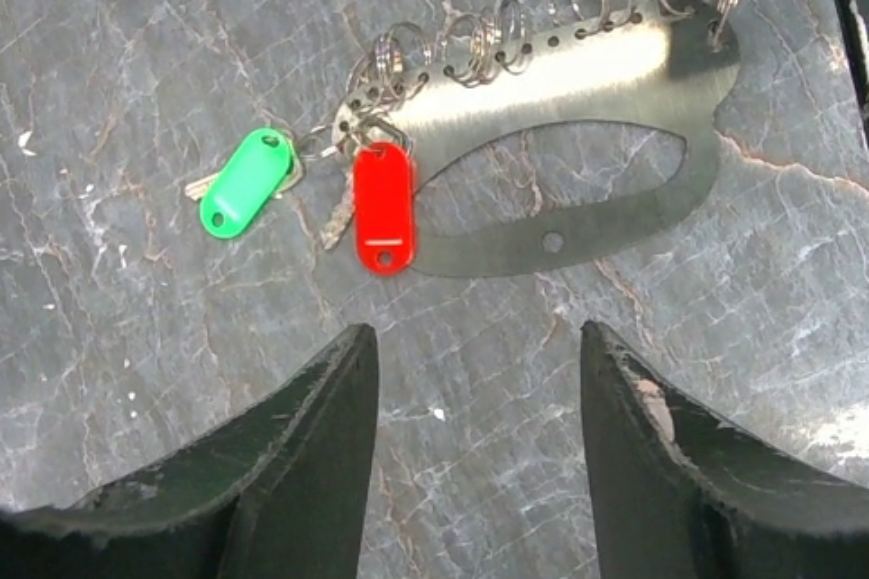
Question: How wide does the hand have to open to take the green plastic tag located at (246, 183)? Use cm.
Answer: 2.3 cm

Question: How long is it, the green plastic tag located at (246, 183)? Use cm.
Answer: 5.0 cm

